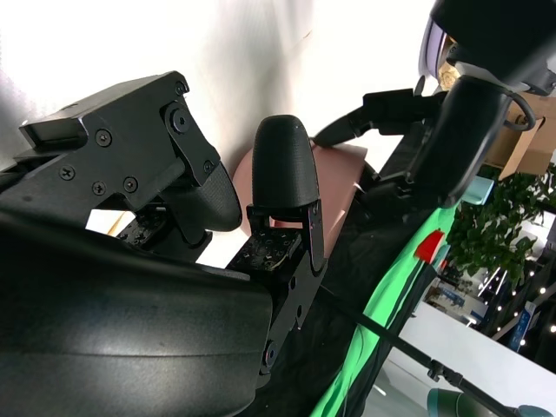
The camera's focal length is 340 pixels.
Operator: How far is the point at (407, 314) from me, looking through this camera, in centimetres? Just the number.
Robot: 119.3
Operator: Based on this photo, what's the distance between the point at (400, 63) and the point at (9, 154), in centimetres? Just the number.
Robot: 57.7
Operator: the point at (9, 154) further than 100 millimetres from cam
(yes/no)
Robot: yes
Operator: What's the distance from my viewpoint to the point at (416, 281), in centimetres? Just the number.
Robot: 108.5
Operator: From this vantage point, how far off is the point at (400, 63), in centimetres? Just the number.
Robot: 58.1
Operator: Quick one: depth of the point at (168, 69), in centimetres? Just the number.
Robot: 23.2
